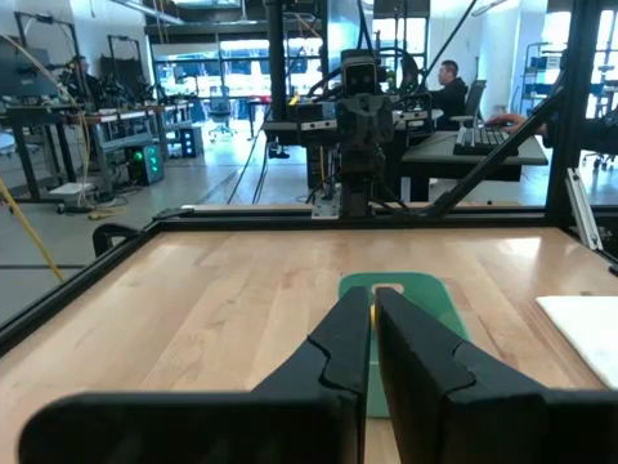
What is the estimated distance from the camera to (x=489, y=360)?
65 mm

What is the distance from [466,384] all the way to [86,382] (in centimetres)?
39.9

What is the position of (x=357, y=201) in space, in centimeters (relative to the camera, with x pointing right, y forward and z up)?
(8.7, 74.2, 5.4)

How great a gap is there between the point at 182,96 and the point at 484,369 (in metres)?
4.968

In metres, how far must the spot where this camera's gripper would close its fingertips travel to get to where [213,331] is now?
0.365

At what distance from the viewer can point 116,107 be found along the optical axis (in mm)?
4134

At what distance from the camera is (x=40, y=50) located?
391.3cm

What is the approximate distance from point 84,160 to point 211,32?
1.909 metres

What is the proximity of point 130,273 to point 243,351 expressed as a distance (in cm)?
26.8

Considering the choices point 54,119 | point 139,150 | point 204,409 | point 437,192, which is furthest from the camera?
point 139,150

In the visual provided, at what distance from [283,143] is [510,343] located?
3.094 ft

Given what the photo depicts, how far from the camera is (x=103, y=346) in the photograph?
429 millimetres

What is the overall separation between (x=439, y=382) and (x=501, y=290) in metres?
0.484

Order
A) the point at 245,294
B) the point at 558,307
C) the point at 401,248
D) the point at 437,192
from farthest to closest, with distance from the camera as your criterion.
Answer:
the point at 437,192 > the point at 401,248 > the point at 245,294 > the point at 558,307

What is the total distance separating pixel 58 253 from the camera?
2931 millimetres

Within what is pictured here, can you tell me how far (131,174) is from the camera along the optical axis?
430.8 centimetres

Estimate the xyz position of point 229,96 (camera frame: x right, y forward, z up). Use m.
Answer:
(-0.862, 4.659, 1.494)

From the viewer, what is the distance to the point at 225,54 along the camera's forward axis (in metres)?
4.574

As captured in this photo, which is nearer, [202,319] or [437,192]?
[202,319]

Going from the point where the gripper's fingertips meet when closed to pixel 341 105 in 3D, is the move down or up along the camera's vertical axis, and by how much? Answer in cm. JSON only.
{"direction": "up", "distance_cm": 18.4}

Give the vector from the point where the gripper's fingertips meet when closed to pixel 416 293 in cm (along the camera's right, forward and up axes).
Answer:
(9.2, 30.7, -4.2)

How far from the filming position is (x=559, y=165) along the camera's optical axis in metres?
0.673

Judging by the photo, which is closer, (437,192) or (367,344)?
(367,344)

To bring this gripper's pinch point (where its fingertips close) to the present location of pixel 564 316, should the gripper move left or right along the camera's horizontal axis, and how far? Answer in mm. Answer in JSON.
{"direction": "right", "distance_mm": 251}

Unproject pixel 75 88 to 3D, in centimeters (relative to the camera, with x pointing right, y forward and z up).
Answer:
(-206.6, 382.2, 127.4)

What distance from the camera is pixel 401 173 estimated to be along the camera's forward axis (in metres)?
1.101

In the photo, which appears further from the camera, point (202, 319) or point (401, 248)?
point (401, 248)
